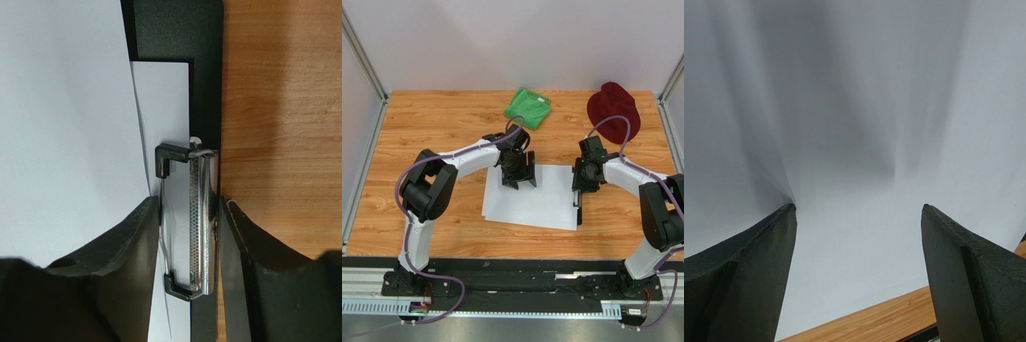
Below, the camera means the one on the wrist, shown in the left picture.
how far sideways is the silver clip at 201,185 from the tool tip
7 mm right.
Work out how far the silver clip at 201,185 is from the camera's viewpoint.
143 mm.
